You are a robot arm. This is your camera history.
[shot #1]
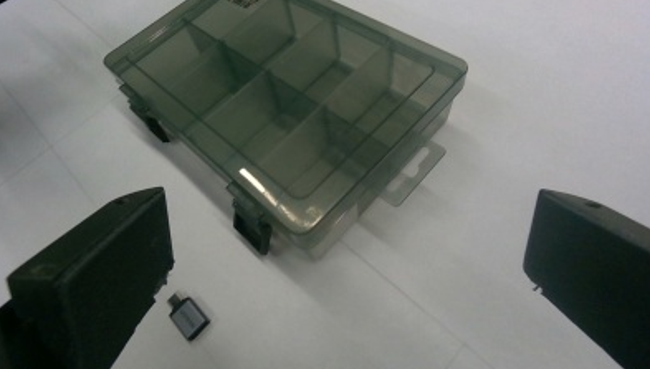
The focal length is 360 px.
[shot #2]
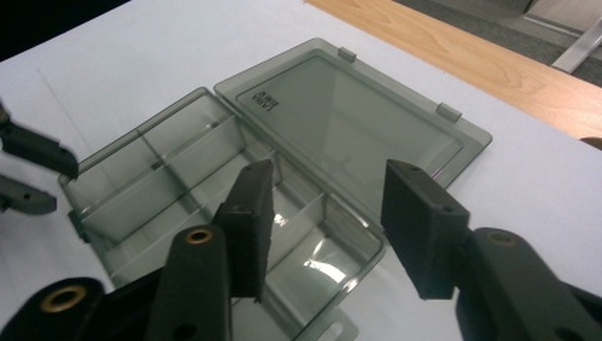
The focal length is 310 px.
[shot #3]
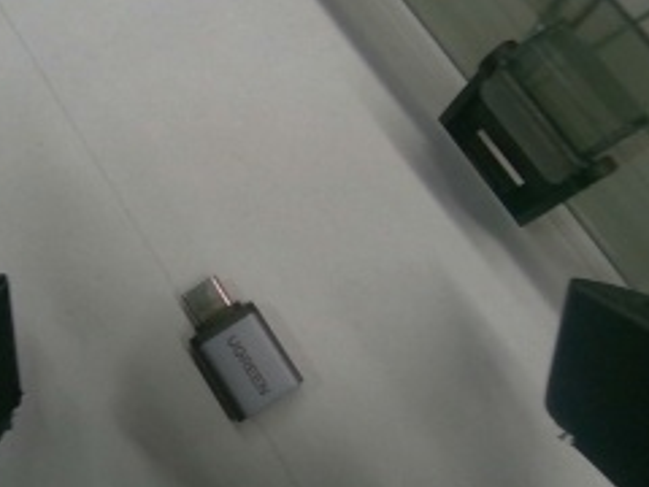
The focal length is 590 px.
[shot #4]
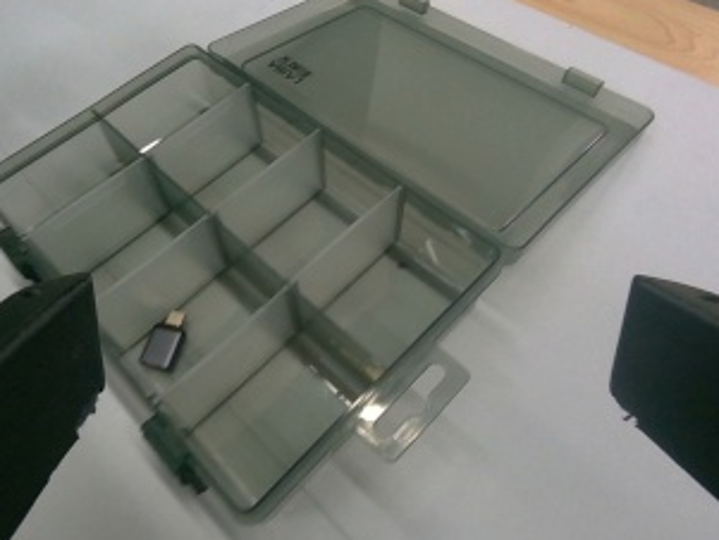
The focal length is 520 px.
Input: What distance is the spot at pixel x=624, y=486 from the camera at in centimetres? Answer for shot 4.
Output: Approximately 19.9 centimeters.
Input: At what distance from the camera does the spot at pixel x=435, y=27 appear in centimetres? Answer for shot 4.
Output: It's roughly 33.3 centimeters from the lens.
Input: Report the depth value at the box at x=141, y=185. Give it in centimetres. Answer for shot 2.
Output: About 21.5 centimeters from the camera.
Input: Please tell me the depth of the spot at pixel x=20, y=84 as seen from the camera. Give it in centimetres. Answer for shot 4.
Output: I'd say 31.2 centimeters.
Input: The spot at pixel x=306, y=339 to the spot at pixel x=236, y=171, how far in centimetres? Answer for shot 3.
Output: About 3.8 centimeters.
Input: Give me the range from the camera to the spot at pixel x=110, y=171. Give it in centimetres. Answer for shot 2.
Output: Approximately 24.4 centimeters.
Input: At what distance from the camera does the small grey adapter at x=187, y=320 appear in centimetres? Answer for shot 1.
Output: I'd say 19.0 centimeters.
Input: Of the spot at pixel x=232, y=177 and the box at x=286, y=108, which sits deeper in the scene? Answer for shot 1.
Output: The box at x=286, y=108 is further.
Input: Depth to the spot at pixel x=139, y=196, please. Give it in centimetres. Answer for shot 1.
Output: The spot at pixel x=139, y=196 sits about 8.3 centimeters away.
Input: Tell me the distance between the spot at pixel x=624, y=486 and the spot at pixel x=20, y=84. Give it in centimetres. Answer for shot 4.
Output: The distance is about 38.9 centimeters.
